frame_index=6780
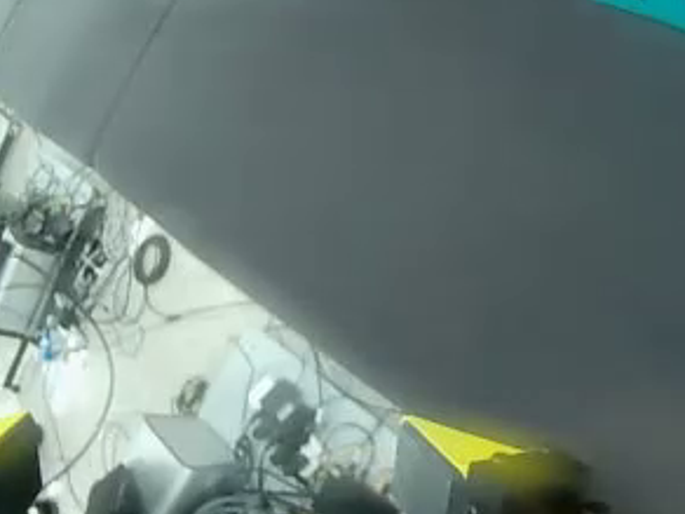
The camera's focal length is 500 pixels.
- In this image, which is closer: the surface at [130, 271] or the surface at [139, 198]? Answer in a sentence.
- That would be the surface at [139, 198].
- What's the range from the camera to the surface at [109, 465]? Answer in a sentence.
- I'd say 163.0 cm.
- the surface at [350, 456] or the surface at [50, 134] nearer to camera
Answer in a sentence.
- The surface at [50, 134] is the nearer one.
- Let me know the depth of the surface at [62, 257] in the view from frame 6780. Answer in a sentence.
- It's roughly 193.3 cm from the lens.
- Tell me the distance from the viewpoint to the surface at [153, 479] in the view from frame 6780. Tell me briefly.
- 108.3 cm.
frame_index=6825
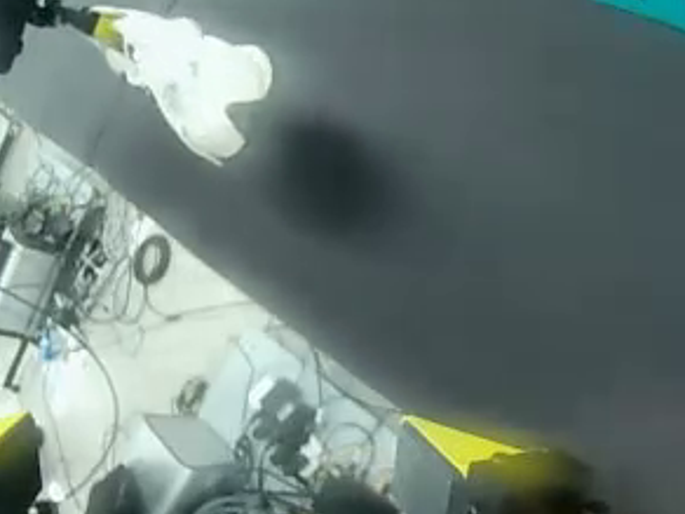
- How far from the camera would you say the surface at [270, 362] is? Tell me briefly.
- About 130.9 cm from the camera.
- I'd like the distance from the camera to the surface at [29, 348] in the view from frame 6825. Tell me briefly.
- Roughly 208.0 cm from the viewpoint.
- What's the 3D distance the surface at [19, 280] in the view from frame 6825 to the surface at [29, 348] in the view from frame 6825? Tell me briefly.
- Close to 47.6 cm.
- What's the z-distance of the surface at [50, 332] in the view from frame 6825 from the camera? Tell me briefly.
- Maybe 197.9 cm.
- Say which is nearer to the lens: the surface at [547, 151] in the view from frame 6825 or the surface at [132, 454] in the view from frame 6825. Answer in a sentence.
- The surface at [547, 151] in the view from frame 6825 is closer.
